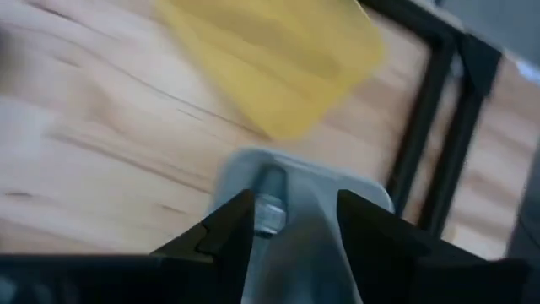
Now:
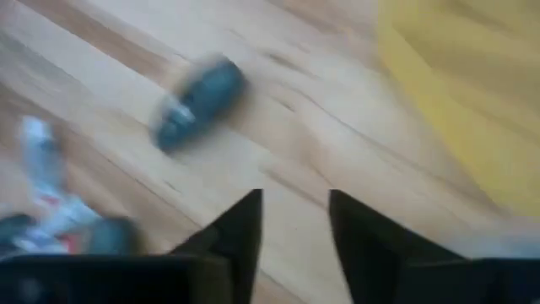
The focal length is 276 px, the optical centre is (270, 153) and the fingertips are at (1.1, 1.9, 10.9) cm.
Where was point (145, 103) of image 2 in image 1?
out of view
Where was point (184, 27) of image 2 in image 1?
out of view
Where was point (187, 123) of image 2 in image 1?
out of view
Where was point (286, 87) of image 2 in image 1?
[60, 38]
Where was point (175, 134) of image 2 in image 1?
out of view
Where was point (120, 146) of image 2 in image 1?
out of view
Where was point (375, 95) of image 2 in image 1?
[160, 48]
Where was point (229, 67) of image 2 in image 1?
out of view
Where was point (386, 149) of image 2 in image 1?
[177, 98]
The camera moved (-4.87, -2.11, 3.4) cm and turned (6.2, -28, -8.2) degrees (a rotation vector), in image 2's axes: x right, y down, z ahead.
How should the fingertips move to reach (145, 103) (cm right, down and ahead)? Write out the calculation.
In image 1: out of view, so can't triangulate
Depth by eye ≈ 30.0 cm
Right of the camera = (x - centre x) · depth / focal length = (145 - 270) · 30.0 / 276 = -13.6 cm
Down from the camera = (y - centre y) · depth / focal length = (103 - 153) · 30.0 / 276 = -5.4 cm
From the fingertips = (right, down, depth) - fingertips = (-13.6, -5.4, 30.0) - (1.1, 1.9, 10.9) = (-14.7, -7.3, 19.1) cm
Would closing now pinch that exact spot? no
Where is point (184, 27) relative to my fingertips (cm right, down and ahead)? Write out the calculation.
In image 1: out of view, so can't triangulate
Depth by eye ≈ 29.9 cm
Right of the camera ≈ -9.4 cm
Down from the camera ≈ -13.8 cm
From the fingertips = (right, down, depth) - fingertips = (-9.4, -13.8, 29.9) - (1.1, 1.9, 10.9) = (-10.5, -15.7, 19.0) cm
Would closing now pinch that exact spot? no
